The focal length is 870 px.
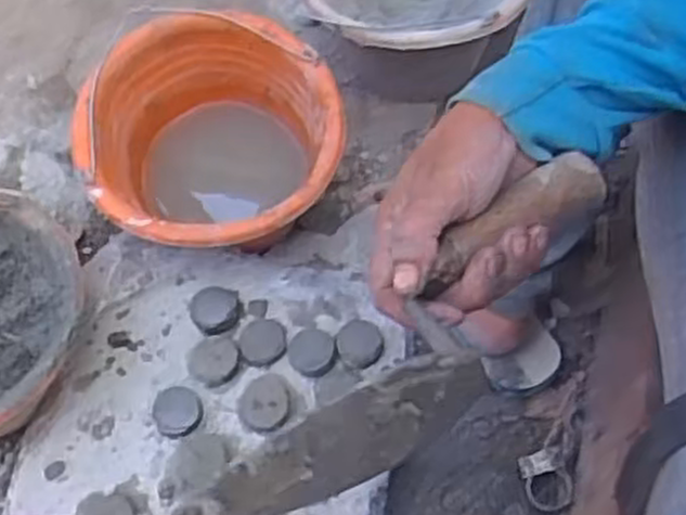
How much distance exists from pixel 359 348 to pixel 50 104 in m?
0.508

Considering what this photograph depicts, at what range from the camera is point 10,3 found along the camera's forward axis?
111.3 centimetres

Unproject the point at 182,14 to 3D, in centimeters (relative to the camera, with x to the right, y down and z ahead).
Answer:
(-16.1, -24.3, 87.7)

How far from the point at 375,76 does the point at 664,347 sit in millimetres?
582

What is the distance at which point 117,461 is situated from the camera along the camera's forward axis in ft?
2.550

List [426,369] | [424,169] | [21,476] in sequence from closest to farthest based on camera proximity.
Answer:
[426,369] < [424,169] < [21,476]

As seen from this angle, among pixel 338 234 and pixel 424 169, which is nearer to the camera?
pixel 424 169

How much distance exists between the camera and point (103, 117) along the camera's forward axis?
0.859 m

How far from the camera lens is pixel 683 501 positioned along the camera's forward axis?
46.9cm

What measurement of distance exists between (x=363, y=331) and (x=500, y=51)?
432mm

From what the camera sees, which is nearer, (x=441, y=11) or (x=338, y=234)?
(x=338, y=234)

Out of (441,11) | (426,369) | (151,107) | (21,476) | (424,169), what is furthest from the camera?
(441,11)

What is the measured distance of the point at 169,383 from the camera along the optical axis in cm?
79.7

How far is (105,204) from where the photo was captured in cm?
79.1

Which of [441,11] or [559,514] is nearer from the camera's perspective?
[559,514]

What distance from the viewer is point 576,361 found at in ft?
2.856

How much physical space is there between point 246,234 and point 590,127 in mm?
384

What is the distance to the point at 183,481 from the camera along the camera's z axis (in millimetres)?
758

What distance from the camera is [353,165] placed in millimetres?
984

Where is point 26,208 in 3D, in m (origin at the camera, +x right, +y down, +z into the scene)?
(-0.287, -0.044, 0.796)

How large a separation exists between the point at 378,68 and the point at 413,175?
0.617 meters

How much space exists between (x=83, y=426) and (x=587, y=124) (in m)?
0.540

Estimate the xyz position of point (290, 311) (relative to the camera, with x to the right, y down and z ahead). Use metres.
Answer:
(-0.050, 0.052, 0.832)
